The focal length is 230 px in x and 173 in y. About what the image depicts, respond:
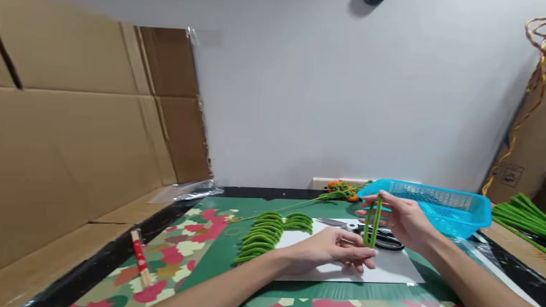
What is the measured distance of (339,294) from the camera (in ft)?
0.95

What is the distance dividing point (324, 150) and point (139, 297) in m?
0.57

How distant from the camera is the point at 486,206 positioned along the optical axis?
0.42m

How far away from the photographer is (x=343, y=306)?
269mm

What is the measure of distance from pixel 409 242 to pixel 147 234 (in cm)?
50.6

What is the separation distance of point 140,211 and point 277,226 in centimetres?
34.6

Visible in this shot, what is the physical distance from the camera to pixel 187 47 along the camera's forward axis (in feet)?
2.13

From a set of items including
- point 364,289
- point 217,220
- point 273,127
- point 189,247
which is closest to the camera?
point 364,289

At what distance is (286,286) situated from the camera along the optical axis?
31.6 cm

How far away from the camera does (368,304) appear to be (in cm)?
26.6

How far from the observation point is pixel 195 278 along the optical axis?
0.35m

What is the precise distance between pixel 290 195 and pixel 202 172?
30.1cm

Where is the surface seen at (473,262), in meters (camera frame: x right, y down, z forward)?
(0.274, 0.199, 0.251)

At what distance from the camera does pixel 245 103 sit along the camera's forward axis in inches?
27.06

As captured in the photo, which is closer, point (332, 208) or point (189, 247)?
point (189, 247)

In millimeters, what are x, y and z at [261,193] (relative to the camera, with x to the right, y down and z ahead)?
(-30, 163, 699)

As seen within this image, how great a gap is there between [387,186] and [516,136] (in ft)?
1.25

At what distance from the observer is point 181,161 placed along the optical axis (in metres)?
0.77

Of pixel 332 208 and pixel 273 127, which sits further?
pixel 273 127

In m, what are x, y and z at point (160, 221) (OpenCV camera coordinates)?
(-0.245, 0.205, 0.552)

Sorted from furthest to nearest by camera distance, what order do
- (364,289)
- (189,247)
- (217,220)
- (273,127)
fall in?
(273,127), (217,220), (189,247), (364,289)

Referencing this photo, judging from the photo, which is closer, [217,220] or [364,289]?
[364,289]

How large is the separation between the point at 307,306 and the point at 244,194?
0.45 m
